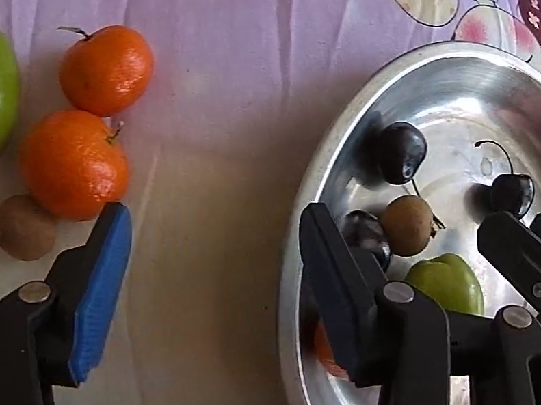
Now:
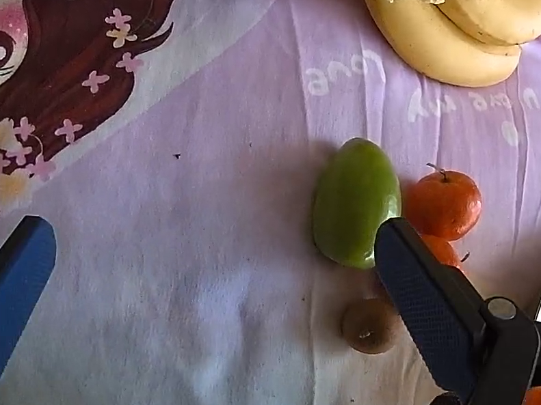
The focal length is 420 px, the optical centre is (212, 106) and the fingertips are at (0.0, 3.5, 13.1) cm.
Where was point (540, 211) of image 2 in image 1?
[336, 51]
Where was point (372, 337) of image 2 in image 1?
[5, 236]
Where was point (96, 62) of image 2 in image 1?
out of view
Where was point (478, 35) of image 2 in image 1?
out of view
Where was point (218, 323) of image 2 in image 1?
out of view
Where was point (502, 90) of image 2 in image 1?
out of view
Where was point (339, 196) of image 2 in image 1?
out of view
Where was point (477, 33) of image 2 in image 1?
out of view
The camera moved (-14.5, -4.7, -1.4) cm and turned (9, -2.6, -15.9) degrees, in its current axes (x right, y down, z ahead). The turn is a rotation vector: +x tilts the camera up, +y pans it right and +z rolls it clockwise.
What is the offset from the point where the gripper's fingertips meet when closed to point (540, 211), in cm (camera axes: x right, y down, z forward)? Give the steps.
Same point in image 1: (336, 51)
Lens distortion: too large to triangulate
Depth: about 20.5 cm
Right of the camera: about 21.4 cm
Down from the camera: about 6.8 cm
Offset = (right, down, depth) - fingertips = (21.4, 6.8, 20.5) - (0.0, 3.5, 13.1) = (21.4, 3.3, 7.4) cm
If I closed now, would that point be between the fingertips? no
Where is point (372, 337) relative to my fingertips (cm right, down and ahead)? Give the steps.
Same point in image 1: (5, 236)
Lens distortion: too large to triangulate
Depth: about 14.2 cm
Right of the camera: about 6.5 cm
Down from the camera: about 9.4 cm
Offset = (right, down, depth) - fingertips = (6.5, 9.4, 14.2) - (0.0, 3.5, 13.1) = (6.5, 5.9, 1.1) cm
If I closed now, would that point be between the fingertips? no
